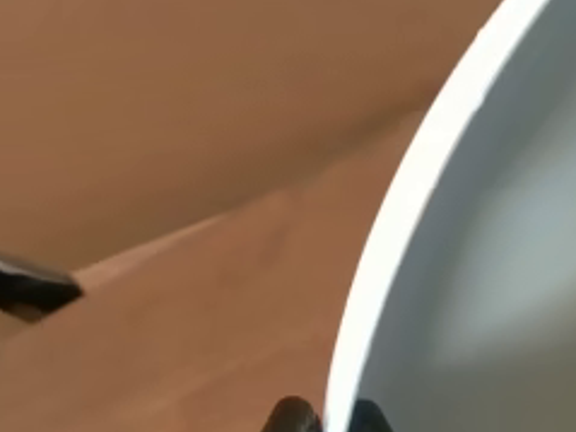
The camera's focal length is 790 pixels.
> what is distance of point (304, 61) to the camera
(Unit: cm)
58.3
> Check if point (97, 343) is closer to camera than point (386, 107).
no
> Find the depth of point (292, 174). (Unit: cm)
70.0
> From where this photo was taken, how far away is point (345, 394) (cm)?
8.9
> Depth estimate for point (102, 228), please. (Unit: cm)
83.3
